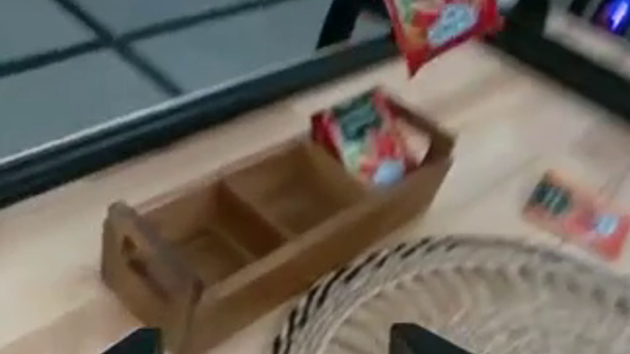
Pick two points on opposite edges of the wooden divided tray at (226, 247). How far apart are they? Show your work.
True size ≈ 8.6 cm
Edge pixels: (248, 159), (319, 276)
Size in pixels = √((319 − 248)² + (276 − 159)²) = 137 px
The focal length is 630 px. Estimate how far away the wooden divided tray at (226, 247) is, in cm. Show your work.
Distance = focal length × true size ÷ size in pixels = 630 × 8.6 ÷ 137 = 39.5 cm
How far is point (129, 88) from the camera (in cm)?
205.0
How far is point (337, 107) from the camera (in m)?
0.430
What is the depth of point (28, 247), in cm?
38.6
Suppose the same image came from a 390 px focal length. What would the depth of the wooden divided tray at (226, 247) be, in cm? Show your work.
Distance = focal length × true size ÷ size in pixels = 390 × 8.6 ÷ 137 = 24.5 cm
